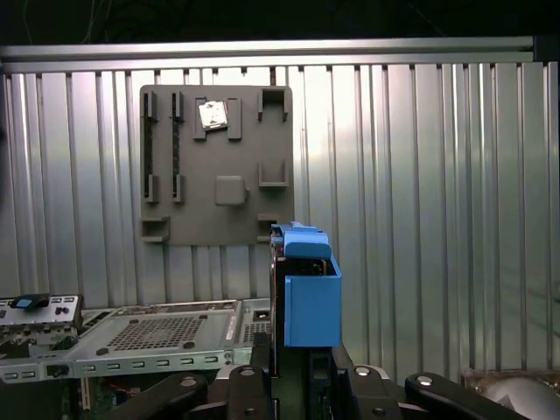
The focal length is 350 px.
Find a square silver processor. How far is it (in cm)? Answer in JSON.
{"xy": [213, 111], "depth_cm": 45.9}
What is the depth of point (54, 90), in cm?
46.8
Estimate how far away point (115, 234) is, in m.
0.48
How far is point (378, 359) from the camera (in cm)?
50.1
